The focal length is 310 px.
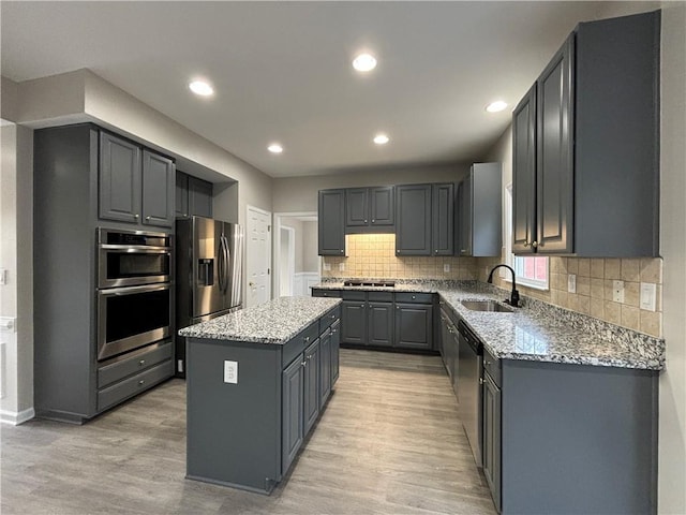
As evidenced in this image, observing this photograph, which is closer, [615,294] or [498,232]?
[615,294]

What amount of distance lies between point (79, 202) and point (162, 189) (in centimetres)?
77

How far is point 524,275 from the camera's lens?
3.04 meters

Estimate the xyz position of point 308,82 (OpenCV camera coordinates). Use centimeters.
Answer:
(-27, -138, 240)

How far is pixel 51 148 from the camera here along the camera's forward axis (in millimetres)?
2492

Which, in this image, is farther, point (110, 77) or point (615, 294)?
point (110, 77)

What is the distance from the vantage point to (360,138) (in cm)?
359

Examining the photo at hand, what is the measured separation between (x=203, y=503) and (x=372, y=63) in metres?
2.92

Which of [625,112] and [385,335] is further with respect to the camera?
[385,335]

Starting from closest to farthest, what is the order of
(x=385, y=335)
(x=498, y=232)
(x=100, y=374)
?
(x=100, y=374) < (x=498, y=232) < (x=385, y=335)

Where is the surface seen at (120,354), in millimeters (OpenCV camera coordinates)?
(-1963, 856, 2693)

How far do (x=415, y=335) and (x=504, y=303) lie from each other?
144 centimetres

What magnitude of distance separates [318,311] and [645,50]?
7.60 feet

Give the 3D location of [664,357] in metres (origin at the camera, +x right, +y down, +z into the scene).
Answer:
(1.38, 0.43, 1.31)

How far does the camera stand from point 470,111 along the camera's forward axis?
289cm

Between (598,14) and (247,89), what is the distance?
7.79 feet

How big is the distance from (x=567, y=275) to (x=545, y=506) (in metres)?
1.40

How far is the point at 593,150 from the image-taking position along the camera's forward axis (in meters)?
1.41

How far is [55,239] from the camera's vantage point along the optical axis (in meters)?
2.50

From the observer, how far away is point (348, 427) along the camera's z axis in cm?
241

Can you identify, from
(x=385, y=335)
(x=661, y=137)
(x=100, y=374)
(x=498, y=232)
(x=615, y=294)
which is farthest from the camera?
(x=385, y=335)

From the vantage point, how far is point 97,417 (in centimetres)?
254

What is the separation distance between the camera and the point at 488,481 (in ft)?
5.61
